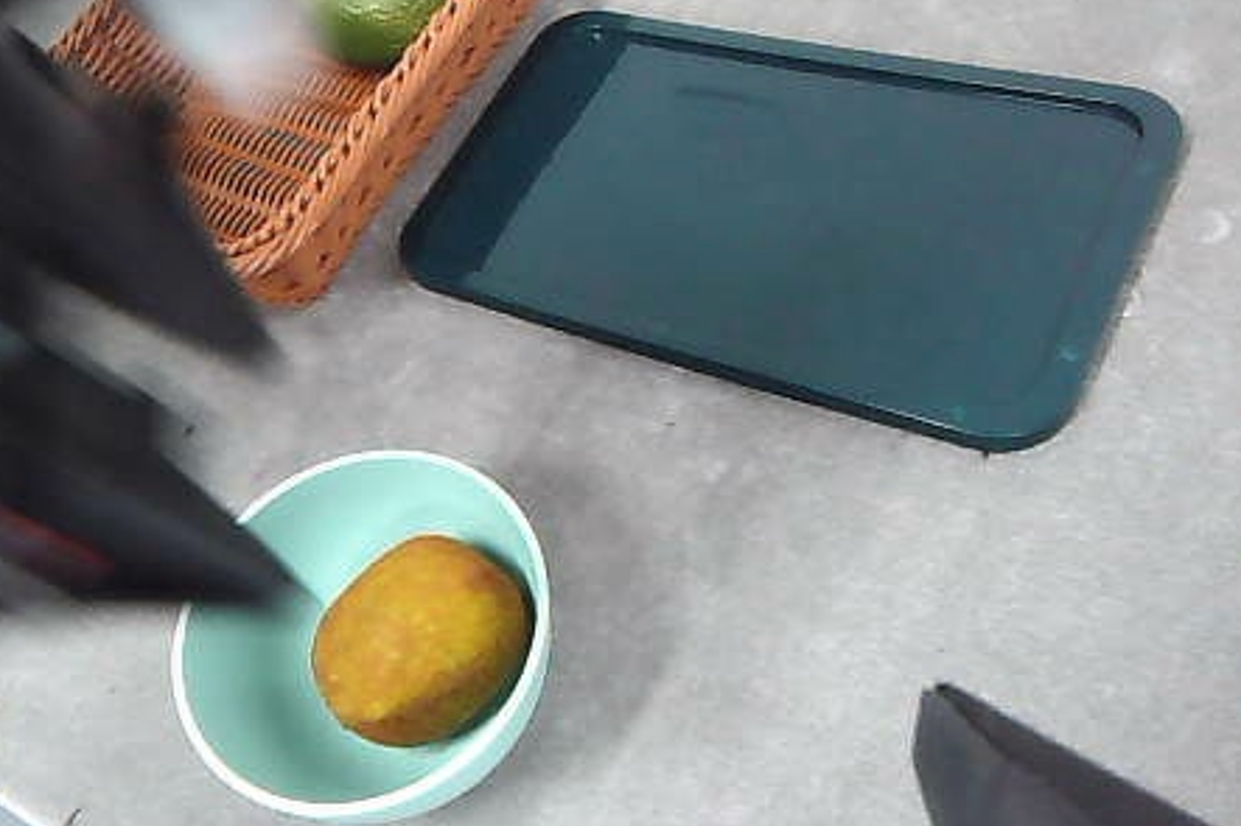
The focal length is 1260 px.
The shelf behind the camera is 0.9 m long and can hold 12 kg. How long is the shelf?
0.9 m
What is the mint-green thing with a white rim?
A bowl
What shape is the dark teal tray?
Rectangular
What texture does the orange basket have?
It has a woven, wicker-like texture with small gaps.
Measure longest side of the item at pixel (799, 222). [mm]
About 270mm.
